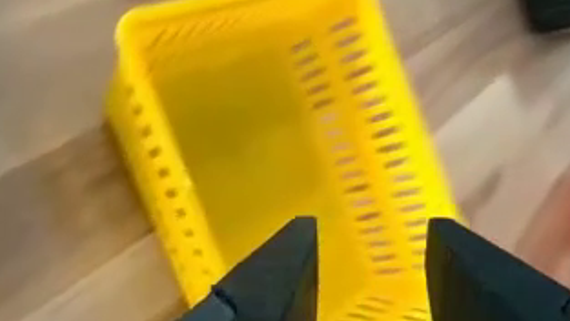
[request] Estimate how far from the lens the spot at (430, 84) is. Use centimeters.
[reply] Looks like 34.0 cm.
[request] Give the depth of the spot at (516, 309) relative to the camera. Use centimeters.
[reply] I'd estimate 6.9 cm.
[request] Can you tell how far the spot at (356, 144) is from the camera (centimeters)?
[reply] About 26.6 cm.
[request] How far back from the lens is the spot at (28, 310) (centimeters)?
[reply] Somewhere near 20.2 cm.
[request] Tell me whether the spot at (481, 103) is closer to the camera than the spot at (162, 245). Reply YES or NO.
[reply] NO.
[request] From where this photo was taken, how far away is the spot at (366, 239) (centimeters)?
[reply] Close to 28.1 cm.
